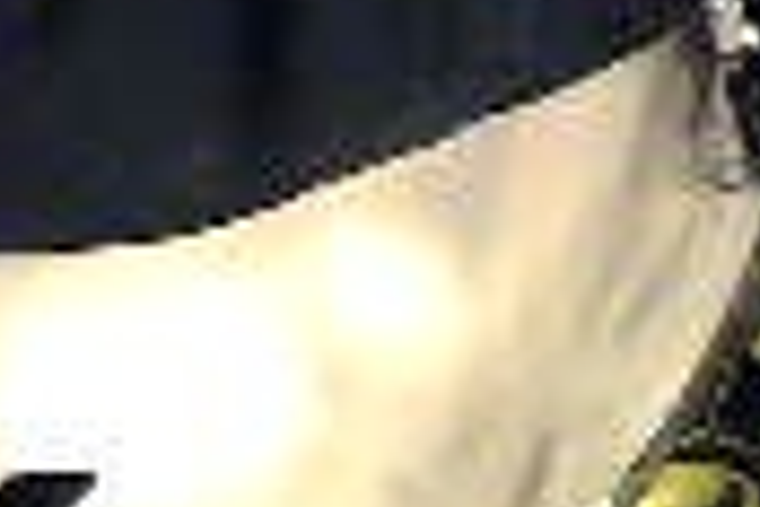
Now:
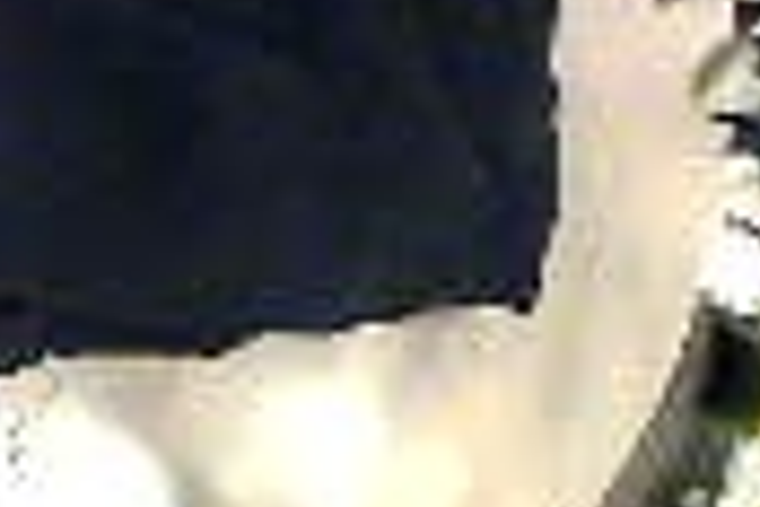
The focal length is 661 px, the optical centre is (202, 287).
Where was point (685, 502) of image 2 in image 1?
[756, 348]
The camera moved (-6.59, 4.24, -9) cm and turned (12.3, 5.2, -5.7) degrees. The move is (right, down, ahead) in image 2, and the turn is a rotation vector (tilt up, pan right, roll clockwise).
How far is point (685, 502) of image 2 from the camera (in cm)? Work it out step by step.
In image 1: (756, 348)
Lens distortion: too large to triangulate
Estimated depth ≈ 264.1 cm
